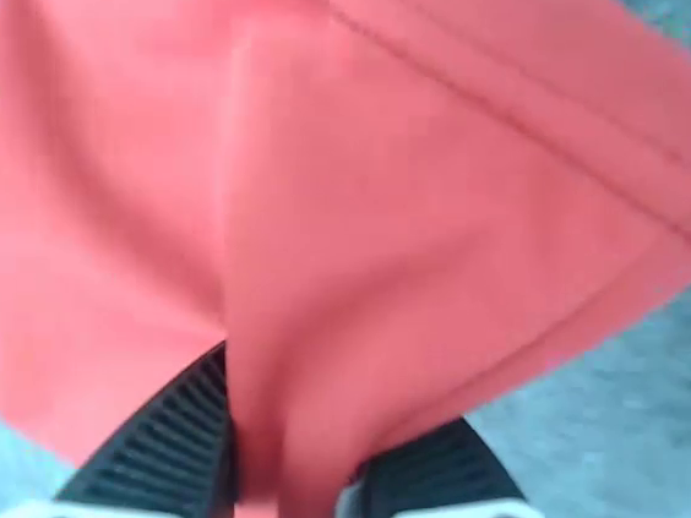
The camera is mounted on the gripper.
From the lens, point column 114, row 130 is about 14 cm away.
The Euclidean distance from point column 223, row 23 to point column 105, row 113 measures 4 cm.
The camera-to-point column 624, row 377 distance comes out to 17 cm.
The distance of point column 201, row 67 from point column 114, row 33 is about 2 cm.
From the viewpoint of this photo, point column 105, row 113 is 14 cm away.
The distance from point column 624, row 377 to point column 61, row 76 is 18 cm.
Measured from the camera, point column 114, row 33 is 13 cm away.
